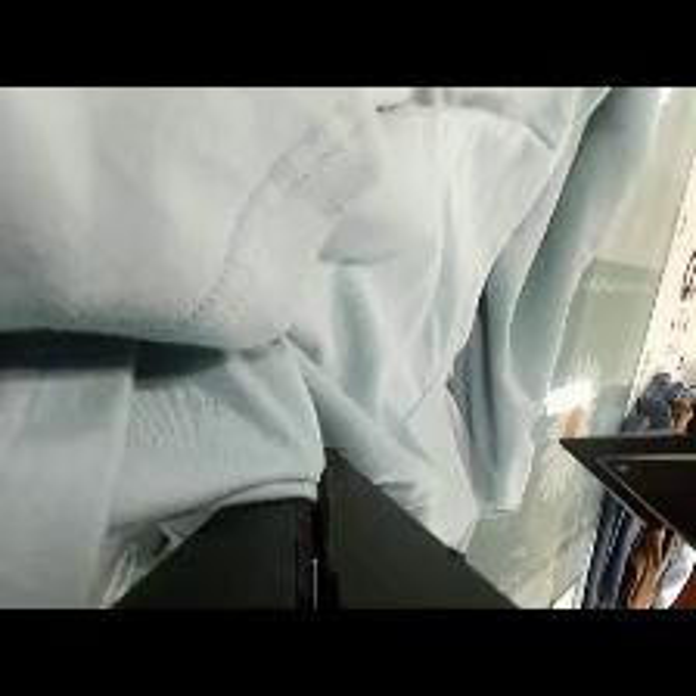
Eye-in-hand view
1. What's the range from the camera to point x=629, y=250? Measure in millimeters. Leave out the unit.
552
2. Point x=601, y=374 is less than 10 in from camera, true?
no
